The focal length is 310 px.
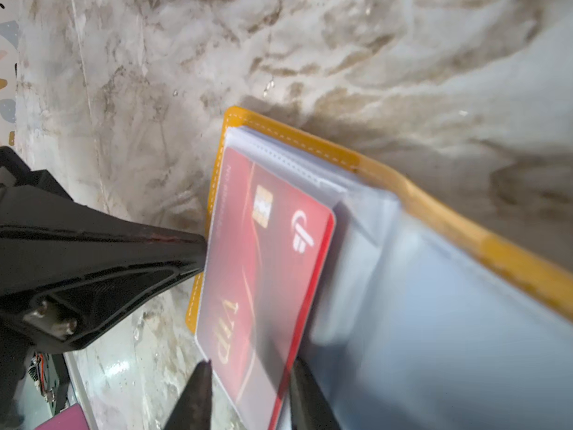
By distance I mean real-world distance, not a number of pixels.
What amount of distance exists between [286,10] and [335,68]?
0.096ft

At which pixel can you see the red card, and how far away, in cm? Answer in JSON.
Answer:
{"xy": [260, 271], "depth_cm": 9.6}

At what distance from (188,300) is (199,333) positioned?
0.106ft

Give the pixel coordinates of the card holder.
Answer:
(535, 271)

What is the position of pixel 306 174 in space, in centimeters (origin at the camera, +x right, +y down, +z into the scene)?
(0.5, -1.1, 9.0)

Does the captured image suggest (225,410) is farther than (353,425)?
Yes

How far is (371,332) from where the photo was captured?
0.08 metres

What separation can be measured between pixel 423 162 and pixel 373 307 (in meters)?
0.04

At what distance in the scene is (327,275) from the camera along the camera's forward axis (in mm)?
85

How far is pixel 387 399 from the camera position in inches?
3.23

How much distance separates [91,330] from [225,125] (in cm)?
10.4

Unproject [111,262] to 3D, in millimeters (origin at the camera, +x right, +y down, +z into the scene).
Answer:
(-66, 17, 112)

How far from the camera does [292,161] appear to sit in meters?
0.09

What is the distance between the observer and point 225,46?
0.13m

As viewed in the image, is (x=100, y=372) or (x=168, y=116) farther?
(x=100, y=372)

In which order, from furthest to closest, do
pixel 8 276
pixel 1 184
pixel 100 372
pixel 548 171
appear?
pixel 100 372 → pixel 1 184 → pixel 8 276 → pixel 548 171

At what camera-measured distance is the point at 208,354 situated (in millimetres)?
122

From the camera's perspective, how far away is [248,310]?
0.10 meters

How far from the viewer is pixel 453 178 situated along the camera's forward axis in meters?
0.08
